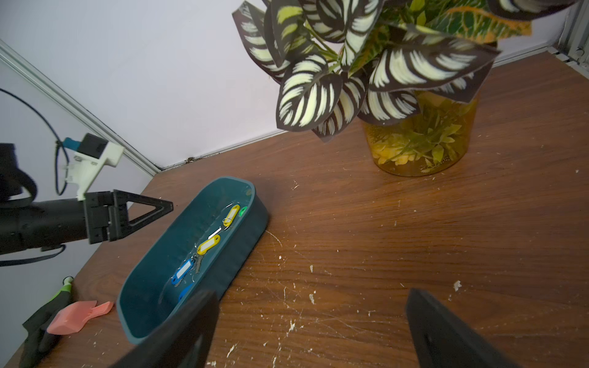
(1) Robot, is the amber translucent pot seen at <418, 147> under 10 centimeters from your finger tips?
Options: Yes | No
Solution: No
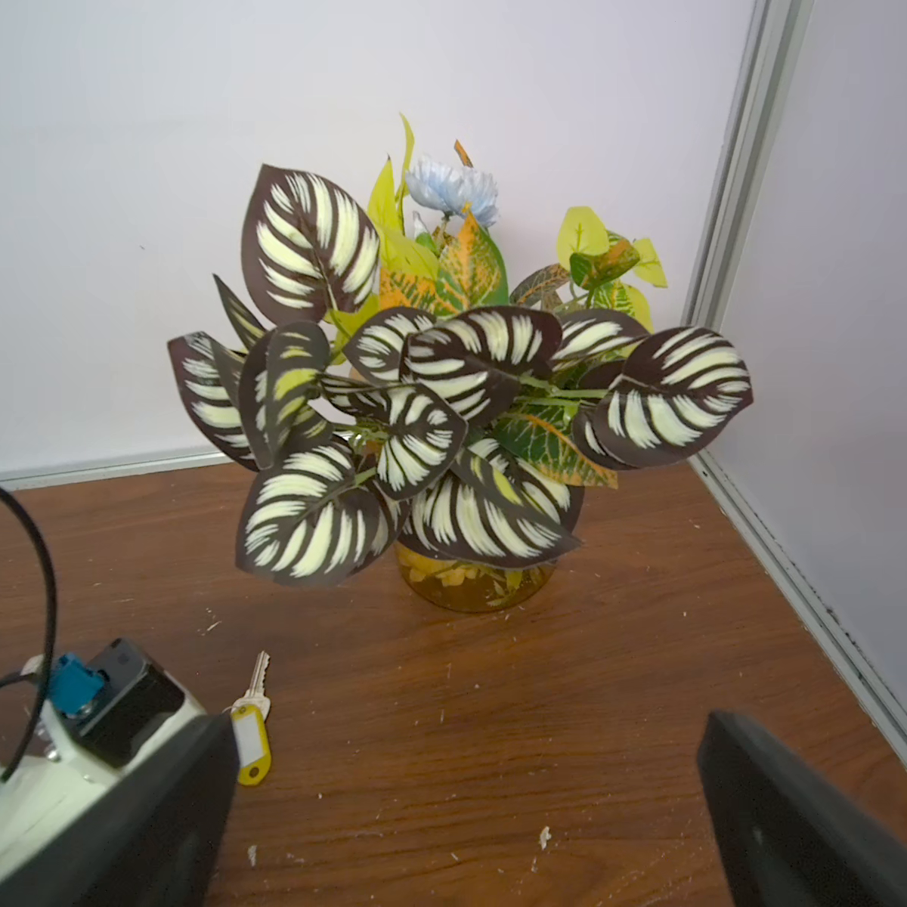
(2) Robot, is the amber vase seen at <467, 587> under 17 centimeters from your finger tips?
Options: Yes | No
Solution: No
